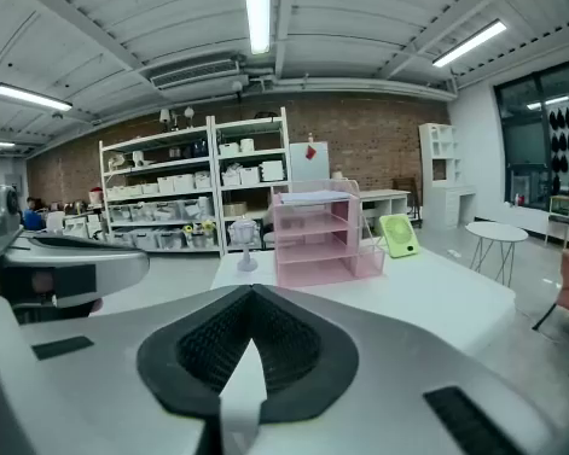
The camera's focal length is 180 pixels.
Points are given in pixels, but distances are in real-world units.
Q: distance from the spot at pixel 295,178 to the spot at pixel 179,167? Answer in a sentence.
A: The spot at pixel 179,167 lies at a distance from the spot at pixel 295,178 of about 1.84 metres.
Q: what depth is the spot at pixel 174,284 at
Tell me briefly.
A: The spot at pixel 174,284 sits 1.88 metres from the camera.
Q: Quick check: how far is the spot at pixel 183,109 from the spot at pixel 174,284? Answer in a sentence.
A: Going straight from the spot at pixel 183,109 to the spot at pixel 174,284 covers 2.80 metres.
